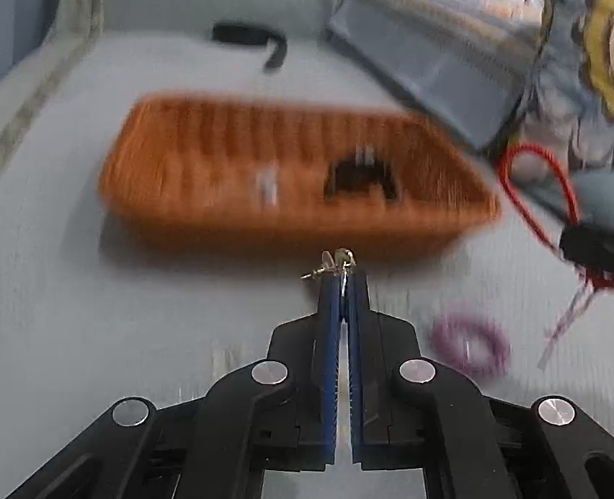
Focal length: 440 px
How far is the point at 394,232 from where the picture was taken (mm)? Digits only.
305
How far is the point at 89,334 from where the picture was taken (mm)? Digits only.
247
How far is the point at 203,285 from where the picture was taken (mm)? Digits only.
299
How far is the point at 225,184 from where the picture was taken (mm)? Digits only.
383
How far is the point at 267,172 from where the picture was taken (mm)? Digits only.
377
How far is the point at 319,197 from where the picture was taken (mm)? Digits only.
393
